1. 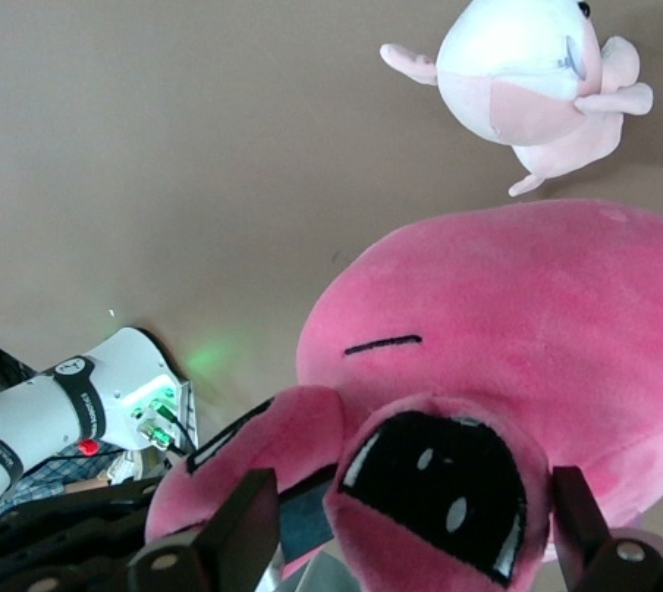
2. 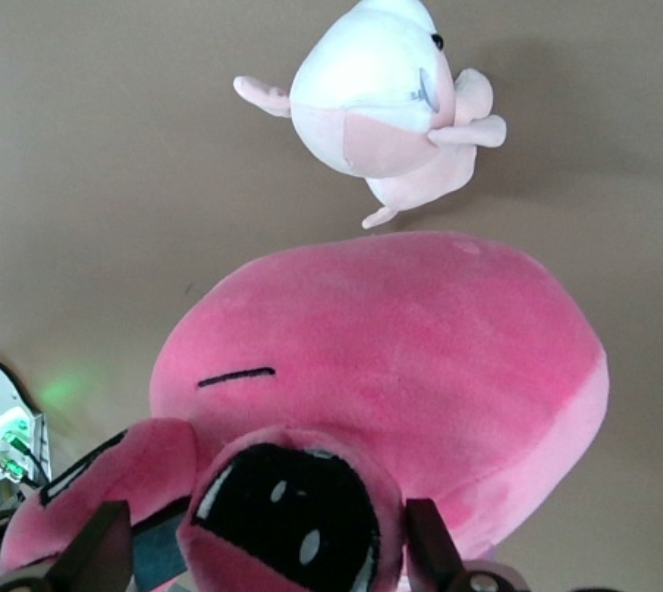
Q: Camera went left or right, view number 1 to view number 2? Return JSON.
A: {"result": "right"}
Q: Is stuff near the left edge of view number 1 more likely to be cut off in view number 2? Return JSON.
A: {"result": "yes"}
